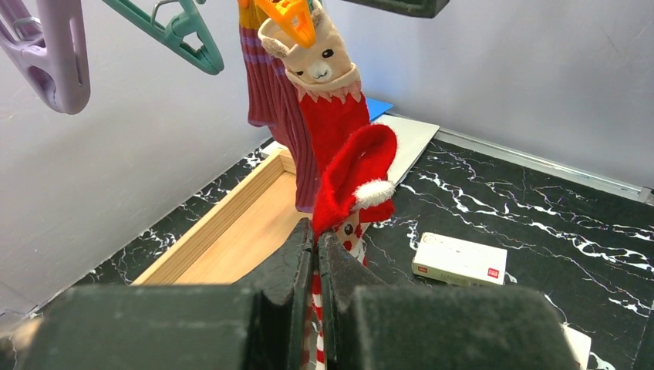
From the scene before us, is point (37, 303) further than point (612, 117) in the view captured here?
Yes

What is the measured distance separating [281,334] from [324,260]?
0.166ft

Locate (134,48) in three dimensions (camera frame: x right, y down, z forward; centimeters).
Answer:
(-30.2, -22.6, 53.5)

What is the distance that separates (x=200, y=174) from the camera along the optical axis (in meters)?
0.698

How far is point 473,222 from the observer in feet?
1.694

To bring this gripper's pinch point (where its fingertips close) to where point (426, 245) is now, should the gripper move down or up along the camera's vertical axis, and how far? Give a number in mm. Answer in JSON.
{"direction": "down", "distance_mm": 62}

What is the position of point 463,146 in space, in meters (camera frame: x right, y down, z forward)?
(0.277, -0.080, 0.644)

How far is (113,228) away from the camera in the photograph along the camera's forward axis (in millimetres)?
609

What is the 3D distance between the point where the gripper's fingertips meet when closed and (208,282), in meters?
0.436

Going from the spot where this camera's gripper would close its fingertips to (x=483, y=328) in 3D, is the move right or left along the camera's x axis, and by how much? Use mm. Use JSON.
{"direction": "right", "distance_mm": 18}

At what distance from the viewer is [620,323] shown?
0.381m

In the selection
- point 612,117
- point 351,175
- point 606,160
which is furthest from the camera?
point 606,160

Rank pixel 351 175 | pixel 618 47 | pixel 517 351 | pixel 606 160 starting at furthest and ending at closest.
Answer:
1. pixel 606 160
2. pixel 618 47
3. pixel 351 175
4. pixel 517 351

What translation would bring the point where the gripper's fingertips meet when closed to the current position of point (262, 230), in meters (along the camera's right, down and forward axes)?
(-0.099, 0.057, 0.432)

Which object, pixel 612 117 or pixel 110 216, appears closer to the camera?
pixel 612 117

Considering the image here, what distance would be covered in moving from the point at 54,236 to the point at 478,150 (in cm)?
76.2

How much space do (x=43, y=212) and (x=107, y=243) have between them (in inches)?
4.59

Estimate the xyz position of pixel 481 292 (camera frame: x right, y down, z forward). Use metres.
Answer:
(0.016, 0.011, 0.033)

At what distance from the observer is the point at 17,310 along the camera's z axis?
54.6cm

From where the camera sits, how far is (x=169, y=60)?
1.894ft

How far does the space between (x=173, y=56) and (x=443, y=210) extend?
53.3 centimetres

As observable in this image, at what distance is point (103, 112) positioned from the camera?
0.535 meters

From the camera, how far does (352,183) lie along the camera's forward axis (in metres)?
0.144

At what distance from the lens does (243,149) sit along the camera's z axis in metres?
0.755

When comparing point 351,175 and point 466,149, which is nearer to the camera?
point 351,175

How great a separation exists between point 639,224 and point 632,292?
0.117 meters

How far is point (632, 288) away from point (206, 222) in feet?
1.970
